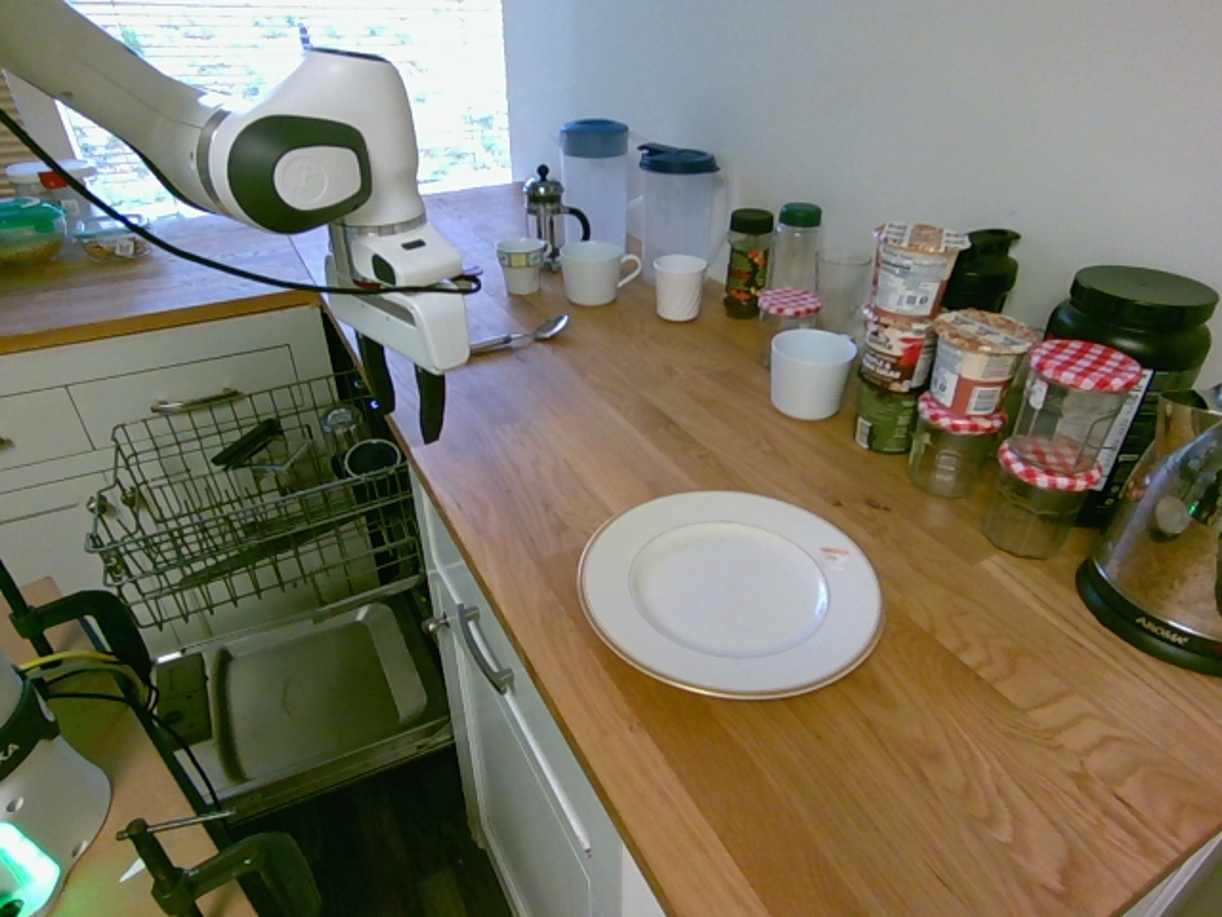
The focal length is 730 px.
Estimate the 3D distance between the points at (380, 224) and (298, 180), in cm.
9.0
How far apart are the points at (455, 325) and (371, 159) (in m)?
0.147
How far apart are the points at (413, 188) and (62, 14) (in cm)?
25.3
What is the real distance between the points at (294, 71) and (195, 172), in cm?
10.8
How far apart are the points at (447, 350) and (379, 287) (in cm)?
9.0
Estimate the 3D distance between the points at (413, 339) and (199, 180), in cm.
20.0
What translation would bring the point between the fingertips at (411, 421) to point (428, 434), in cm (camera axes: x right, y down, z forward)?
2.8, 1.5, -3.9
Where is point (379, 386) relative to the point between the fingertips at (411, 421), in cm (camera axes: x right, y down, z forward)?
-3.5, -3.7, 0.2
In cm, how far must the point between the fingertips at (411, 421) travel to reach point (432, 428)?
5.2
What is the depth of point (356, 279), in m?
0.678
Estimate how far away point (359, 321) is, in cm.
73.0
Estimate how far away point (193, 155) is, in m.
0.552
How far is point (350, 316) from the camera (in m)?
0.741
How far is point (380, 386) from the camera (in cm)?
78.1
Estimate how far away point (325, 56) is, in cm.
56.1
